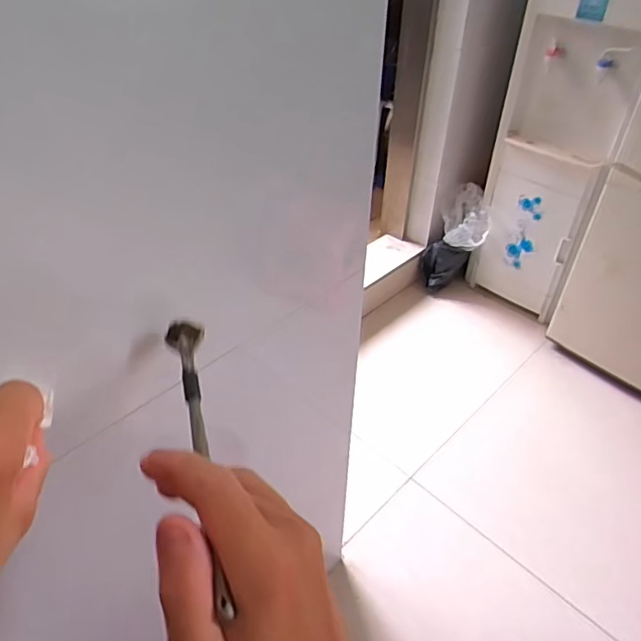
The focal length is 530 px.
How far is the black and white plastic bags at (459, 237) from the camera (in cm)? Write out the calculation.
Edges: (483, 191), (428, 289)
Real span ≈ 27.9 cm
Apparent span = √((483 - 428)² + (289 - 191)²) = 112 px
Depth = focal length × real span / apparent span = 530 × 27.9 / 112 = 132.0 cm
